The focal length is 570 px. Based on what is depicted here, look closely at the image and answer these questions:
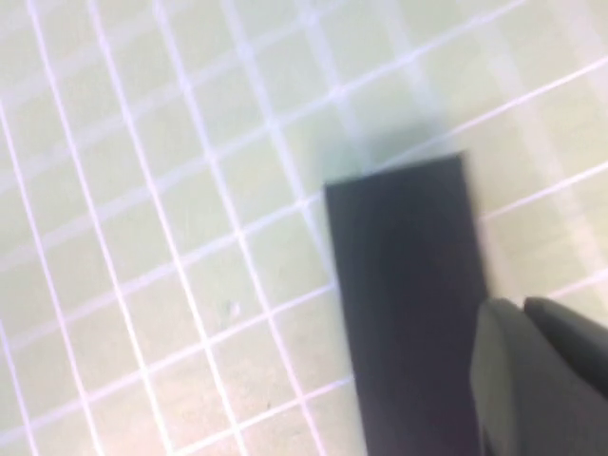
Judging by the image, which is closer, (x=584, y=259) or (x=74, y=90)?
(x=584, y=259)

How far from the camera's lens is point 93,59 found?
361 mm

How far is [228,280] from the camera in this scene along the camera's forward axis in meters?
0.322

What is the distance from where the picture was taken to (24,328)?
0.349 meters

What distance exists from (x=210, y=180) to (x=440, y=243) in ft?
0.459

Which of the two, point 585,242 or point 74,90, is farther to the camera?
point 74,90

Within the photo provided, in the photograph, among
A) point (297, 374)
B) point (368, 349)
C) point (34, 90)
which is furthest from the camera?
point (34, 90)

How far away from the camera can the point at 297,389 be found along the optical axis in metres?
0.306

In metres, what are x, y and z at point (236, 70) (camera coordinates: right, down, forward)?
(-0.038, -0.099, 0.336)

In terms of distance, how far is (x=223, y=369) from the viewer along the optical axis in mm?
317

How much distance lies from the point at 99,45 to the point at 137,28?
2.7 cm

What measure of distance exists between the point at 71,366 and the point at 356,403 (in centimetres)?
16.8

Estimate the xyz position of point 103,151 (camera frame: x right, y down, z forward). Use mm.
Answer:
(-121, -54, 352)

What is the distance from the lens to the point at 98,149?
35.2 cm

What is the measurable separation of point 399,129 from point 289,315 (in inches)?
4.57

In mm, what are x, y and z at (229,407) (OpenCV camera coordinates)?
(-39, 91, 314)

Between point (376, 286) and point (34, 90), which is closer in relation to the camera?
point (376, 286)

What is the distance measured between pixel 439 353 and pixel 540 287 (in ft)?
0.220

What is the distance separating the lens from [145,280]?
334 millimetres

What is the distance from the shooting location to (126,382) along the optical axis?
33.0 cm

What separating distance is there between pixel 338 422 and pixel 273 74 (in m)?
0.195

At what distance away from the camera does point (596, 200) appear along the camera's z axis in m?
0.281

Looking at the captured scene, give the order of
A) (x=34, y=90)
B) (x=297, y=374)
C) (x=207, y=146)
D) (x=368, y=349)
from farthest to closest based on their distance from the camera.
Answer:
(x=34, y=90) > (x=207, y=146) > (x=297, y=374) > (x=368, y=349)
